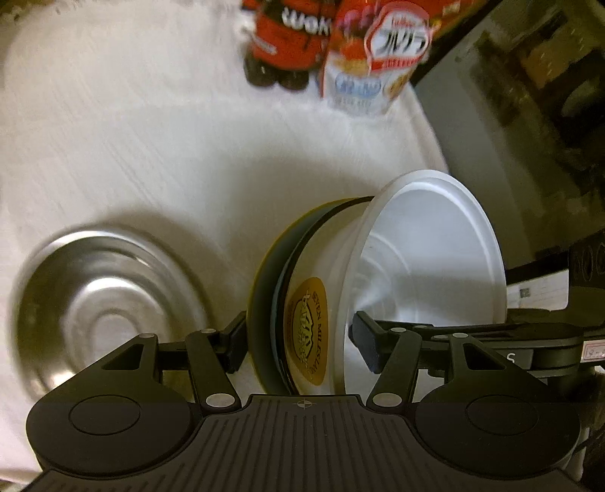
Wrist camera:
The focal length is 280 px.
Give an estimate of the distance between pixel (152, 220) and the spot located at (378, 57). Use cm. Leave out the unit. 29.8
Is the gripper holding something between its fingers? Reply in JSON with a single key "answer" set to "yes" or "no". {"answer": "yes"}
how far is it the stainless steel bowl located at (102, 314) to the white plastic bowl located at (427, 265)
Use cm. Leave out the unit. 27.3
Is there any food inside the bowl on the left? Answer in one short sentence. No, the bowl on the left is empty.
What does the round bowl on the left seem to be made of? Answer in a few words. Shiny metal, likely stainless steel
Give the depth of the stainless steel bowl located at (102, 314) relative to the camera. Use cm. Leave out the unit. 19.4
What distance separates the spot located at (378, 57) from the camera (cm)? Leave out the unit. 26.4
